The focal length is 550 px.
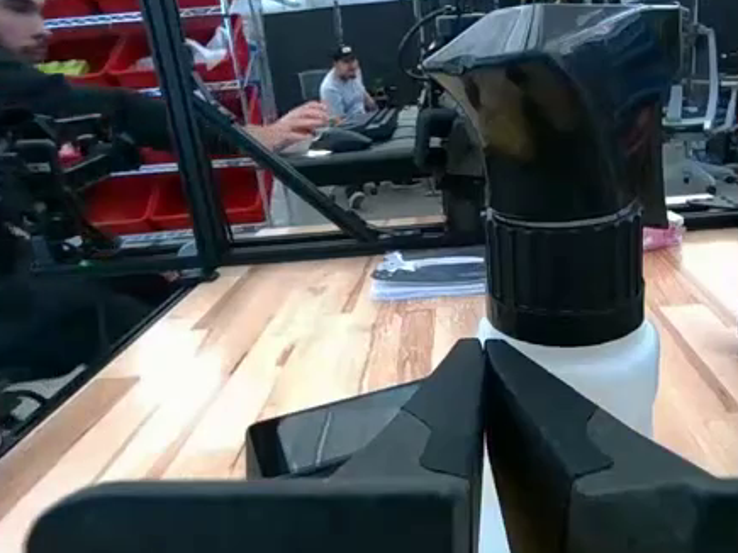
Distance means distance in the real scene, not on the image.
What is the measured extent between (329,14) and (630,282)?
366.8 centimetres

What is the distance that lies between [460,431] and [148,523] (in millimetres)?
39

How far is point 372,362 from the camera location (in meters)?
0.492

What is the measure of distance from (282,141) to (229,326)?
0.599m

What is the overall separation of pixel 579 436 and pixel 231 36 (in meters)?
2.651

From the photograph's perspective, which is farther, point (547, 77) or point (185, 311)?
point (185, 311)

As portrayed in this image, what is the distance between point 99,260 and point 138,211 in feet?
7.015

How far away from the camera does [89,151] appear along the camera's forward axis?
92.3 centimetres

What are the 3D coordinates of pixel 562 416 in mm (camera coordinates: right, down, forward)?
(25, 18, 68)

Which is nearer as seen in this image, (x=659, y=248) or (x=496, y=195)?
(x=496, y=195)

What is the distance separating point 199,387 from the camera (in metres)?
0.493

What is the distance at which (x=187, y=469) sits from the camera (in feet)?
1.268

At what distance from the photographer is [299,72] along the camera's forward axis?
3.520 m

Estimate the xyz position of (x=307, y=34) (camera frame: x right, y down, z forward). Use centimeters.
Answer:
(-36.8, -150.3, 344.3)

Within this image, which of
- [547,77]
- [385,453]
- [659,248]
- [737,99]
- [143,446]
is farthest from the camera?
[737,99]

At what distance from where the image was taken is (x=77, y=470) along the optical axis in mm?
405

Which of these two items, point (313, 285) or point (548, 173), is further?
point (313, 285)

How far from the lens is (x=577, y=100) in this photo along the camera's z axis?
11.6 cm

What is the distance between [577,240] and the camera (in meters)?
0.125

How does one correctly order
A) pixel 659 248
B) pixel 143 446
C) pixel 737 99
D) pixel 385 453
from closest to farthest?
pixel 385 453 < pixel 143 446 < pixel 659 248 < pixel 737 99

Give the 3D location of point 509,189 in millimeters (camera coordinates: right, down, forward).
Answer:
(35, -22, 131)

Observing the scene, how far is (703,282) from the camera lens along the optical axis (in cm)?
54.6

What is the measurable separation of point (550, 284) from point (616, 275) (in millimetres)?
16
